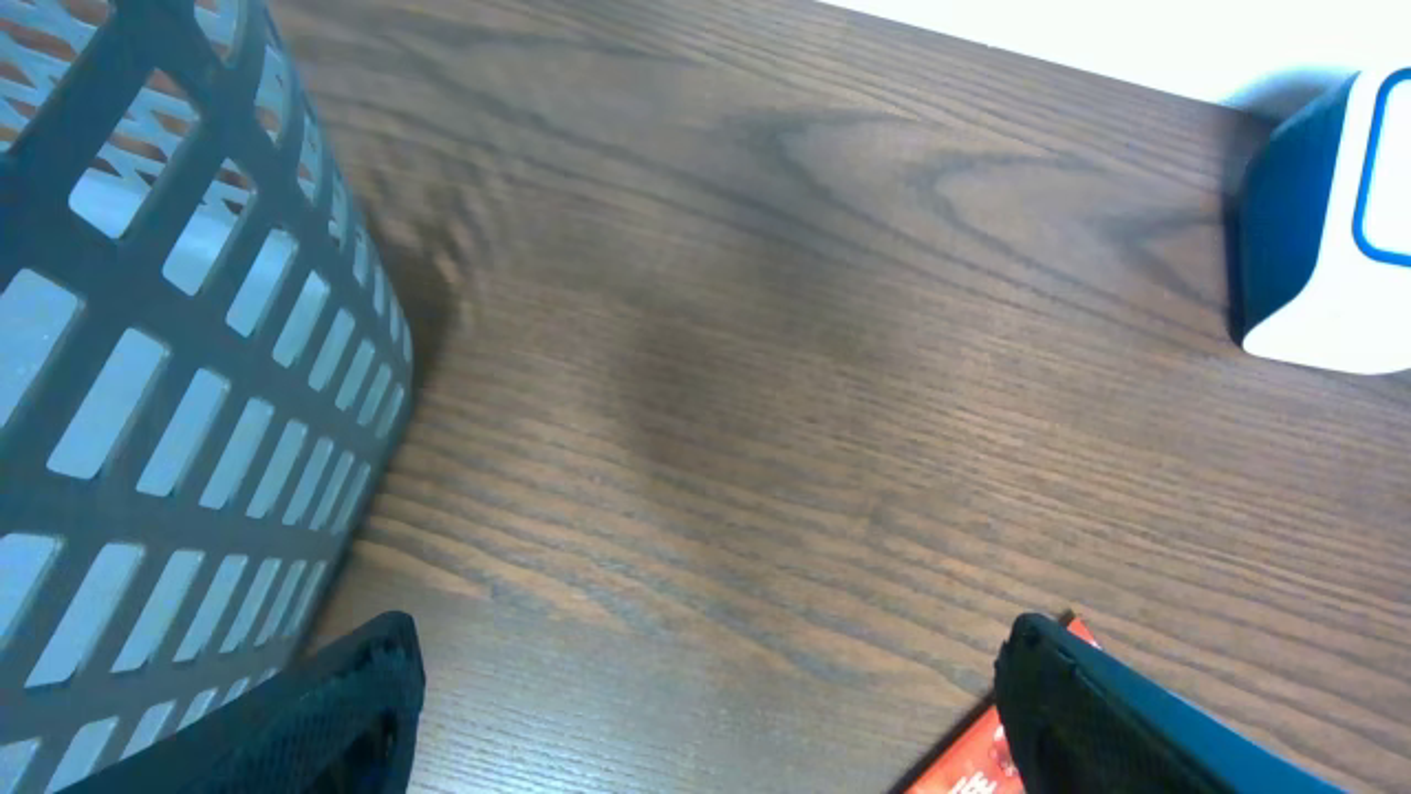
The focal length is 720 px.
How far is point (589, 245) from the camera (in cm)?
34.9
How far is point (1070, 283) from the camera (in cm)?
36.7
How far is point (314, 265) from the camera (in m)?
0.175
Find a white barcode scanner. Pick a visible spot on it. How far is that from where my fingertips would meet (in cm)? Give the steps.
Where the fingertips would meet: pixel (704, 650), depth ≈ 9.5 cm
White barcode scanner: pixel (1326, 208), depth ≈ 31.1 cm
Ahead = object depth - fingertip depth = 31.1 - 9.5 = 21.6 cm
Right of the fingertips ≈ 27.1 cm
Down from the fingertips ≈ -11.6 cm
Distance = √(ahead² + right² + down²) = √(21.6² + 27.1² + (-11.6)²) = 36.5 cm
